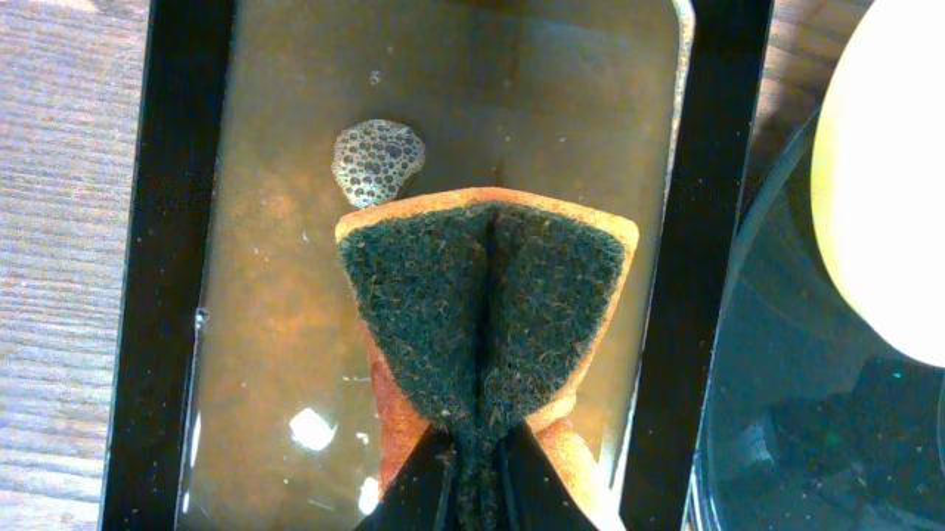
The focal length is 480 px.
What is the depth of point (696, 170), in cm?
18.4
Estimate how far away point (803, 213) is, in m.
0.204
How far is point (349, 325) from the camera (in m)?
0.183
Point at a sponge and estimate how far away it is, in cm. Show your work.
Position in the image: (488, 267)
Opposite edges: (359, 307), (576, 385)
Size in the image = √((576 - 359)² + (385 - 307)²) = 231 px
Real size ≈ 4.1 cm
Depth = focal length × real size / size in the image = 480 × 4.1 / 231 = 8.5 cm
